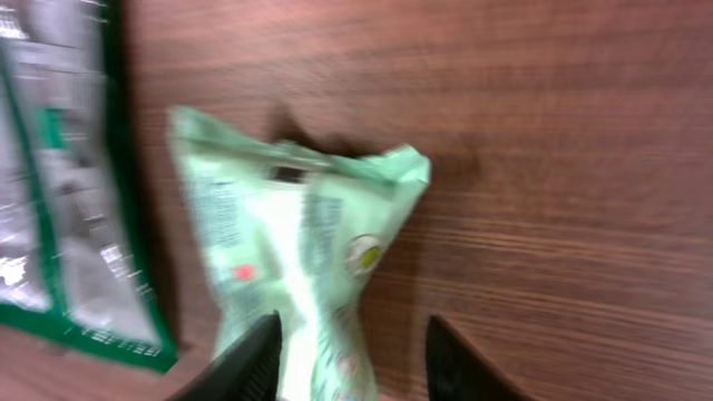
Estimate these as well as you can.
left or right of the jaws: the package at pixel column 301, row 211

For the package at pixel column 301, row 211, it's left.

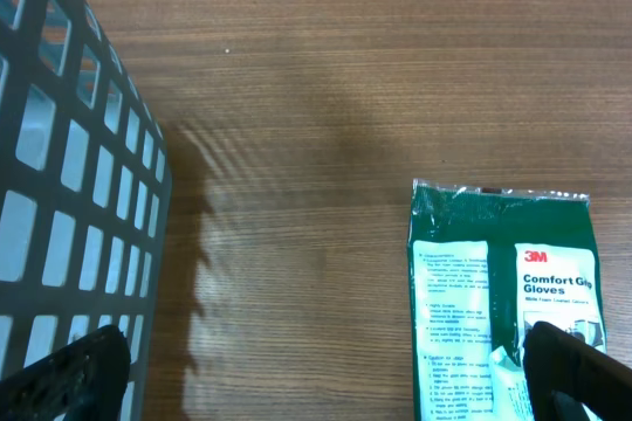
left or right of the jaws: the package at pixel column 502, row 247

For the package at pixel column 502, row 247, it's right.

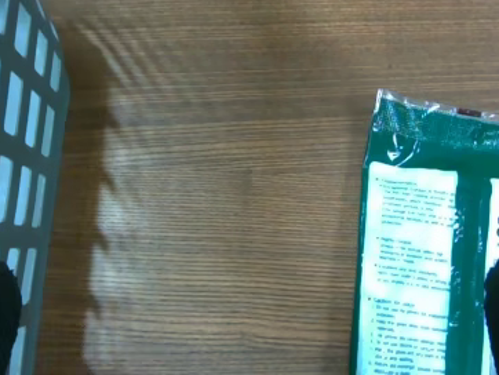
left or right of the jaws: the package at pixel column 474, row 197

For the package at pixel column 474, row 197, it's right.

